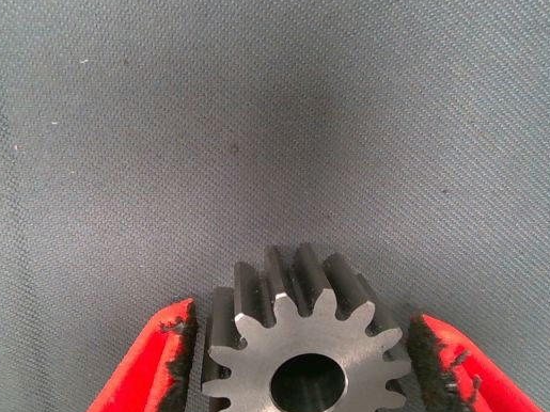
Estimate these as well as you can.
**How far back from the lens is the point at (x=179, y=354)? (in cm)**
The point at (x=179, y=354) lies at roughly 7.8 centimeters from the camera.

**How far off is the smaller gear near (x=304, y=383) from whoever took this picture? (in cm)**
The smaller gear near (x=304, y=383) lies at roughly 8.9 centimeters from the camera.

**Say how far the point at (x=98, y=381) is from the smaller gear near (x=304, y=383). (in cm)**
The distance of the point at (x=98, y=381) from the smaller gear near (x=304, y=383) is about 5.4 centimeters.

**How far from the point at (x=408, y=34) is the point at (x=179, y=354)? (in cm)**
Taking depth into account, the point at (x=179, y=354) and the point at (x=408, y=34) are 8.3 centimeters apart.

**Quick one: depth of the point at (x=485, y=299)? (in cm)**
The point at (x=485, y=299) appears at a camera distance of 11.1 centimeters.

**depth from camera for the point at (x=408, y=34)
(in cm)**
Seen from the camera, the point at (x=408, y=34) lies at a depth of 9.4 centimeters.

**What's the range from the camera to the point at (x=325, y=168)? (in cm)**
The point at (x=325, y=168) has a depth from the camera of 9.8 centimeters.

